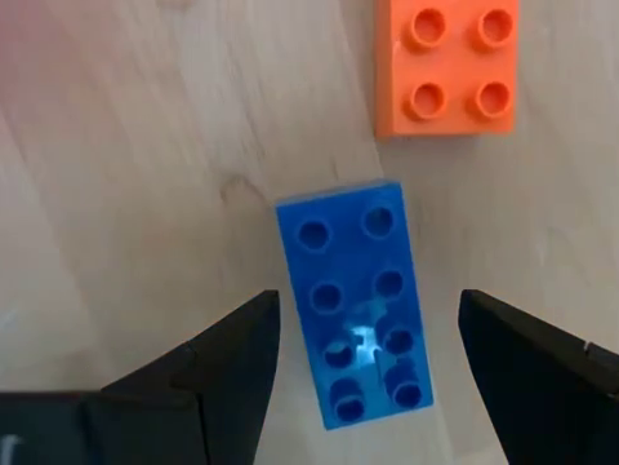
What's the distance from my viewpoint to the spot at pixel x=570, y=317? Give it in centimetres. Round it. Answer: 13
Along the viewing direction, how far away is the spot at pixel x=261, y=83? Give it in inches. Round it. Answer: 4
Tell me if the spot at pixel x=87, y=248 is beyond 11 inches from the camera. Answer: No
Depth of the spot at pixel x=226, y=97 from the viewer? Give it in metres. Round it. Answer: 0.11
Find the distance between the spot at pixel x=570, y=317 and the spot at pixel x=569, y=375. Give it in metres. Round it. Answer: 0.08
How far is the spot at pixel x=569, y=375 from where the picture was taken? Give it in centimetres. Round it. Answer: 6
